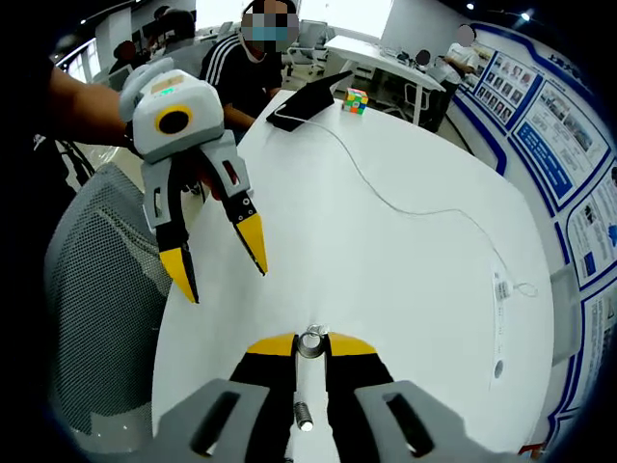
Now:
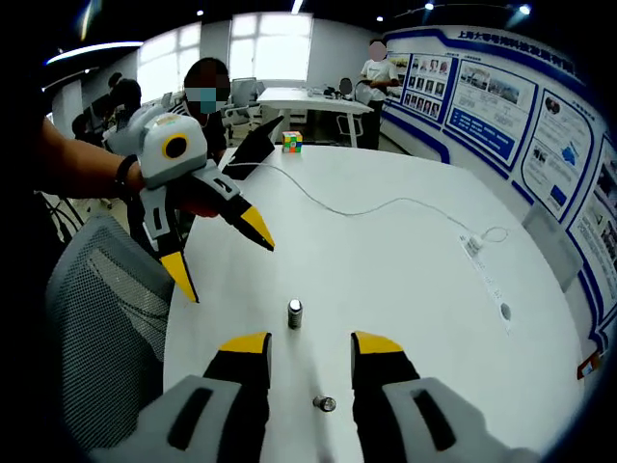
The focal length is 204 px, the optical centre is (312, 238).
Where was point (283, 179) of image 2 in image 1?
[335, 145]
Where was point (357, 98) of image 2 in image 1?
[431, 73]
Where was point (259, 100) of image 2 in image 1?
[327, 46]
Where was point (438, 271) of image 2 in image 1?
[461, 308]
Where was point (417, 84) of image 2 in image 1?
[495, 82]
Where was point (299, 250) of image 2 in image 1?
[331, 241]
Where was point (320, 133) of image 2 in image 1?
[383, 94]
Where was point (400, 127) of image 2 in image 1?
[466, 116]
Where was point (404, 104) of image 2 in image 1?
[476, 96]
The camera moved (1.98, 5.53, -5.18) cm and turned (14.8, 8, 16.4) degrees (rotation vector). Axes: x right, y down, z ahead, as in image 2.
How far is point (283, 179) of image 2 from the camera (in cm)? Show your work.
In image 1: (335, 145)
Lens distortion: too large to triangulate
Estimated depth ≈ 47.8 cm
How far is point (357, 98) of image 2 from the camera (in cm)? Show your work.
In image 1: (431, 73)
Lens distortion: too large to triangulate
Estimated depth ≈ 200.2 cm
